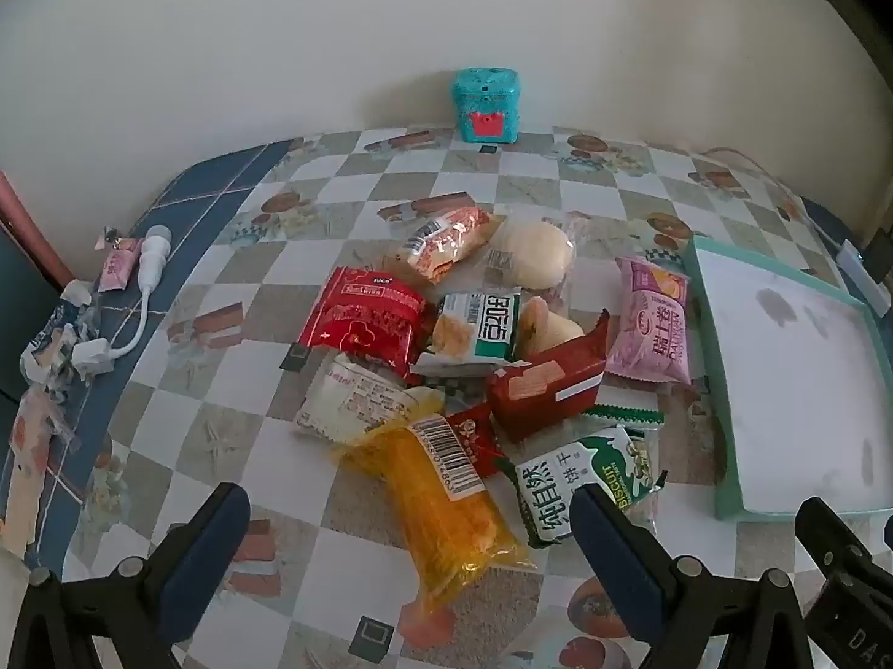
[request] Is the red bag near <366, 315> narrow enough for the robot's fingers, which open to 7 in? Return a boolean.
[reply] true
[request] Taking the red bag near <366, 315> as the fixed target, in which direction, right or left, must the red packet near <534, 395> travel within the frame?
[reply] left
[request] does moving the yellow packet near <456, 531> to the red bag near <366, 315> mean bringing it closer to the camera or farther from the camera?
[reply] farther
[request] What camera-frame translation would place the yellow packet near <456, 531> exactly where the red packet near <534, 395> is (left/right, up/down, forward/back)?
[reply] right 1.7 in, up 2.3 in, forward 1.1 in
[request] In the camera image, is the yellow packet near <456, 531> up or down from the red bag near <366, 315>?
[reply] down
